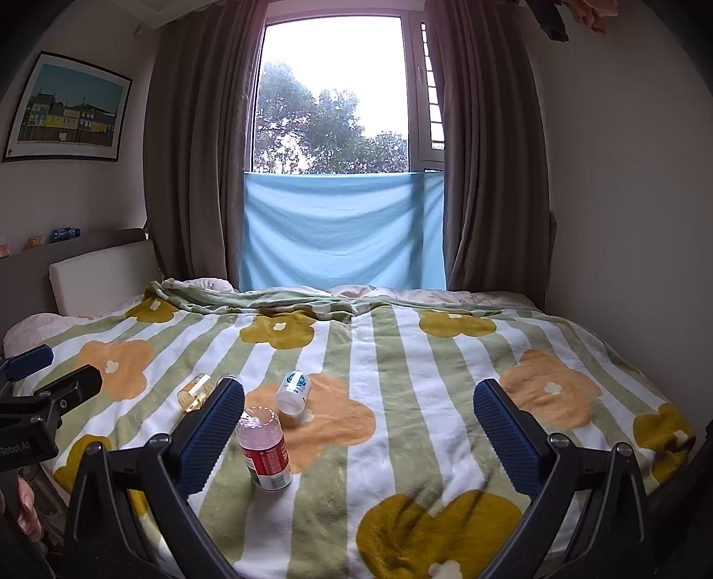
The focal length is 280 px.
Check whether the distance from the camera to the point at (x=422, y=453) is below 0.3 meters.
no
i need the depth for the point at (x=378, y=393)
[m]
I'd estimate 0.575 meters.
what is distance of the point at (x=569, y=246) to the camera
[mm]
992 millimeters or so.
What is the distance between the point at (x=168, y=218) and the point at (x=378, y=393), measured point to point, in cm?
Around 134.1 centimeters.
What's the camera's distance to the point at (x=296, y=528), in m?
I'd say 0.264 meters.
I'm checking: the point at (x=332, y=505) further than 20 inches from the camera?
no
